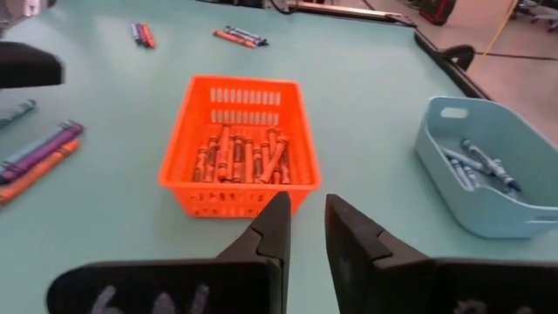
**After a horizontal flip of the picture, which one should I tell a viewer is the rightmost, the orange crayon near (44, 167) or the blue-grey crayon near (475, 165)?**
the orange crayon

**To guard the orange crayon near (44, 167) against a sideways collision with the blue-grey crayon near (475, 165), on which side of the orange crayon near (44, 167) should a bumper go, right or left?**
right

